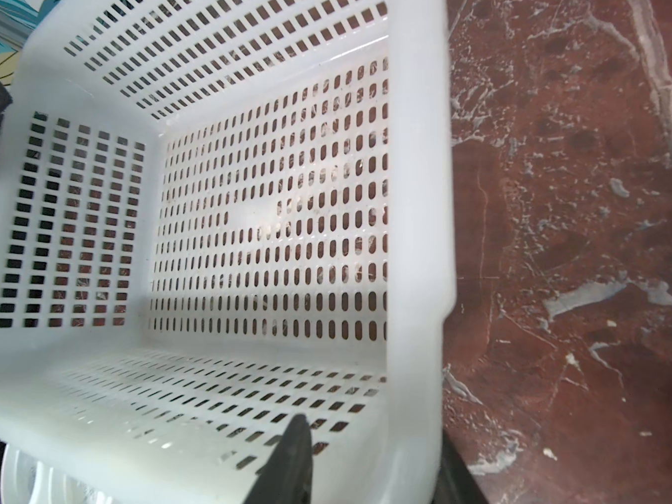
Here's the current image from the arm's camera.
Estimate the distance from the fingertips to the white perforated basket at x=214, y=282. [meters] Answer in JSON. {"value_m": 0.210}
